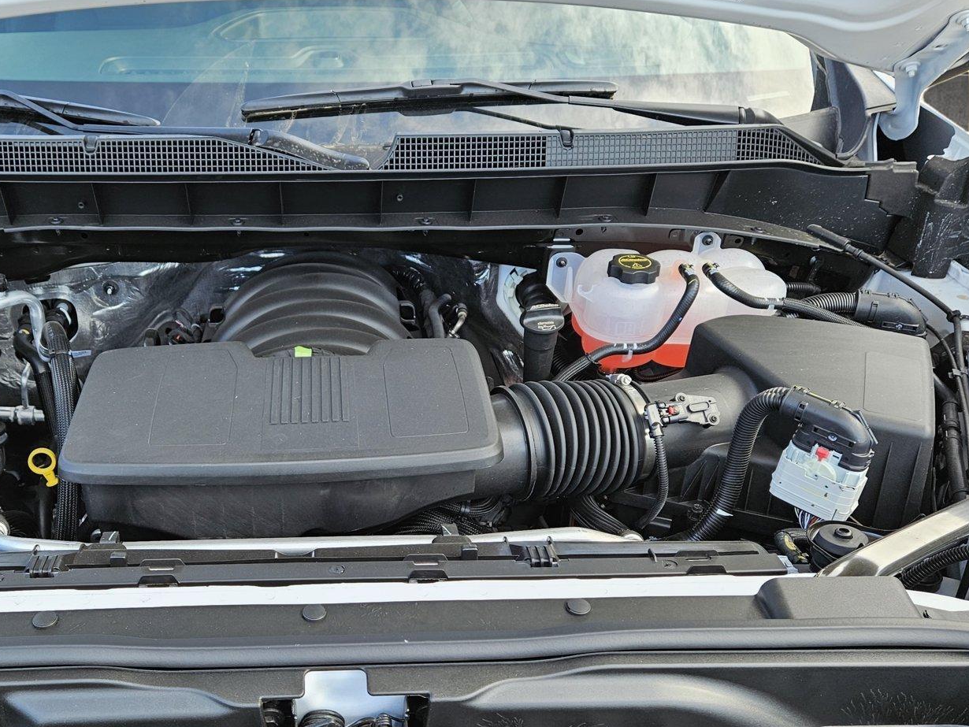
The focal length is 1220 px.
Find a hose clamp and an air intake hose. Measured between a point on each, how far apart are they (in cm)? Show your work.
Hose clamp: at (639, 413), depth ≈ 137.8 cm
Air intake hose: at (568, 441), depth ≈ 134.7 cm
Difference across the image ≈ 9.1 cm
Depth difference = 137.8 − 134.7 = 3.1 cm
Distance = √(difference across the image² + depth difference²) = √(9.1² + 3.1²) = 9.6 cm
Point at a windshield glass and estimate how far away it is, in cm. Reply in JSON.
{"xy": [332, 51], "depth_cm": 159.2}
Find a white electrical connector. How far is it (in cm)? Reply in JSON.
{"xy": [817, 482], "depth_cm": 129.7}
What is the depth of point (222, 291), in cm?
166.5
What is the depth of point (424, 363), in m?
1.345
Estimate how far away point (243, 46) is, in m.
1.595
